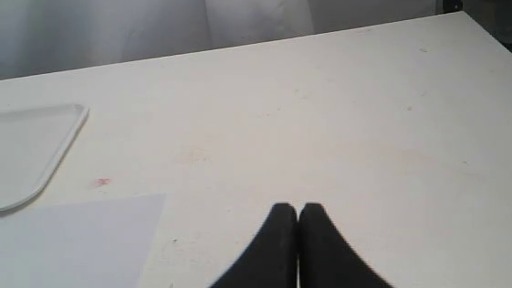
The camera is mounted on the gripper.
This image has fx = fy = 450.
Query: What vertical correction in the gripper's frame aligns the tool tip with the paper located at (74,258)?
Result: down by 14.2 centimetres
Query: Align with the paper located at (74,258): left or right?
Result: left
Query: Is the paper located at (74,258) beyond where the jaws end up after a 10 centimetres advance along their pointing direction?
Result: yep
